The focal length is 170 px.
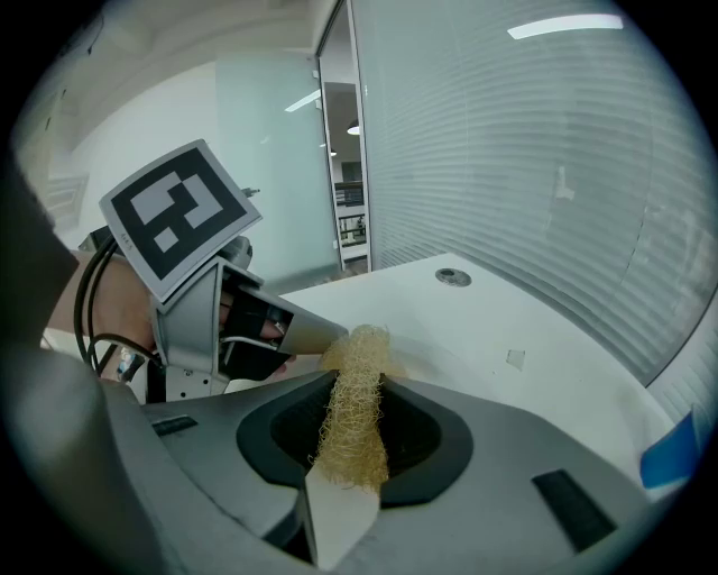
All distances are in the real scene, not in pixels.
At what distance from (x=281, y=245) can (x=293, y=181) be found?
1.999ft

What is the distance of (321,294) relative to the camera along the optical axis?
0.274 meters

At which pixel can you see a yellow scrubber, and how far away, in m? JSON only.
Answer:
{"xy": [353, 426], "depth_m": 0.077}

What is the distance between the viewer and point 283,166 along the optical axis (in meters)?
1.223

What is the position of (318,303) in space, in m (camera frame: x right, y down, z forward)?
(-0.064, 0.027, 0.254)

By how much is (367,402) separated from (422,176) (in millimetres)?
576

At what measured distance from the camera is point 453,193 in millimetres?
372

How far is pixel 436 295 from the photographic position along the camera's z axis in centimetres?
24.9

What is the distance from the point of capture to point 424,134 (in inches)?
14.64

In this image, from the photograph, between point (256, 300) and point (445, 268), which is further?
point (445, 268)

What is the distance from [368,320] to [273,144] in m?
1.693

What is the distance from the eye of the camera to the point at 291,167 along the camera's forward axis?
1258mm

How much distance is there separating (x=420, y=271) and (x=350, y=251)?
1.944 m

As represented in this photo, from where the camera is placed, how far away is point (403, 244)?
660 millimetres

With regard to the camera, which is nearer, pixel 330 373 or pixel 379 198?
pixel 330 373

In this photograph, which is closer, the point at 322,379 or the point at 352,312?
the point at 322,379

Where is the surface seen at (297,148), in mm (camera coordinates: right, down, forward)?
(-546, -1218, 1204)

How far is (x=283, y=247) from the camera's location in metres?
1.553
